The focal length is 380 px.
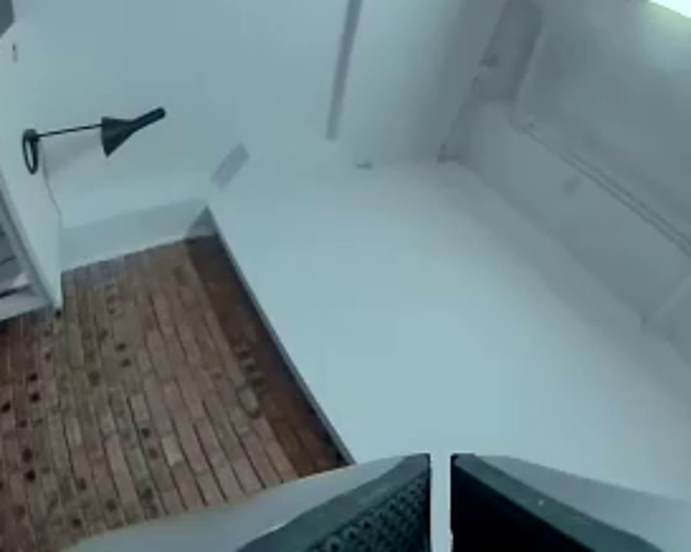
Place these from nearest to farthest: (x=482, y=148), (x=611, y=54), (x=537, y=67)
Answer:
(x=611, y=54) < (x=537, y=67) < (x=482, y=148)

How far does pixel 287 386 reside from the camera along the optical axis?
1254 millimetres

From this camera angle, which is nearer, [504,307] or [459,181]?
[504,307]

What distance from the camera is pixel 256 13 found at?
1.32 metres

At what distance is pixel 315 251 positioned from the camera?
1559 mm

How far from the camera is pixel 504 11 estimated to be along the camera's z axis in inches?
65.93

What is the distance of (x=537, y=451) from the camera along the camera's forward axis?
3.449 feet

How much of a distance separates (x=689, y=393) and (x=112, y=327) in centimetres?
235.3

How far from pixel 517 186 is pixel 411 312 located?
1.13 m

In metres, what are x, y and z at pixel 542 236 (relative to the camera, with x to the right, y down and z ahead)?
(1.063, -0.218, 1.872)

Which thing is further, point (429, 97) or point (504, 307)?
point (429, 97)

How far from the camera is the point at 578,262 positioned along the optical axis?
1761 millimetres

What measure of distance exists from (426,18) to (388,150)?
725mm

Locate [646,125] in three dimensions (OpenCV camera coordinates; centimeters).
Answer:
(133.7, -70.7, 131.5)

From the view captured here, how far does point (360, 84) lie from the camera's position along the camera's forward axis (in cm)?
168.6

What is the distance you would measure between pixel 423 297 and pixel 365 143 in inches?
37.51

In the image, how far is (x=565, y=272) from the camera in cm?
168.5

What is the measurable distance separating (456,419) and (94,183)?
1639mm

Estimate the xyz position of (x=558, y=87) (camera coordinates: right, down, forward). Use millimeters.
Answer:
(1064, -1002, 1645)

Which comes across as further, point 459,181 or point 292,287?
point 459,181

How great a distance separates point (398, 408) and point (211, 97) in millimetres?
1380

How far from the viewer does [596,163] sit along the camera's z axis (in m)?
1.59

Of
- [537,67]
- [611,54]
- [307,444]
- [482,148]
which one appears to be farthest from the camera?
[482,148]
